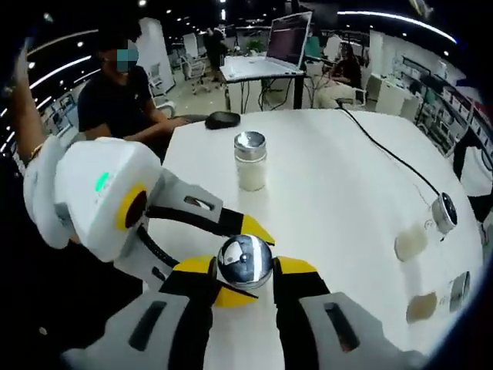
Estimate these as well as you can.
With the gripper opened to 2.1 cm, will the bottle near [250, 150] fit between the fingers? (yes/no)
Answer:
No
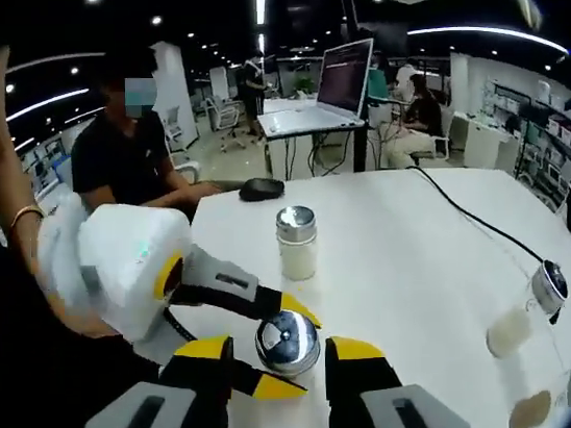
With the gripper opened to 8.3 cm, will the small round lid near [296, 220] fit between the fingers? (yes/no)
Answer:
Yes
